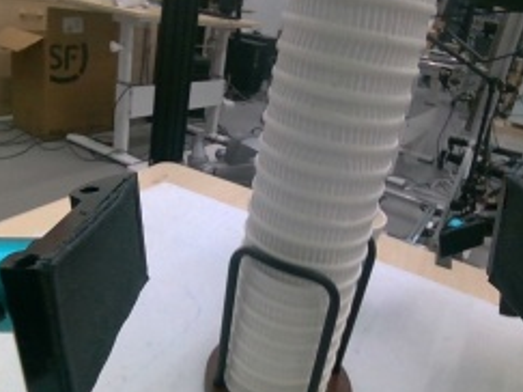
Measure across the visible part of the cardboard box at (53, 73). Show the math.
Real span ≈ 61.8 cm
Edges: (53, 9), (53, 136)
Span in pixels = 136 - 9 = 127 px
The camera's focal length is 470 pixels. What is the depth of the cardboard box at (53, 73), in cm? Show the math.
Depth = focal length × real span / span in pixels = 470 × 61.8 / 127 = 228.7 cm
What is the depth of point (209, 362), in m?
0.34
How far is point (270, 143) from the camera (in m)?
0.26
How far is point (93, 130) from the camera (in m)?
2.58
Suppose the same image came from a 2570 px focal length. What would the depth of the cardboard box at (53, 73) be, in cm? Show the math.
Depth = focal length × real span / span in pixels = 2570 × 61.8 / 127 = 1250.6 cm
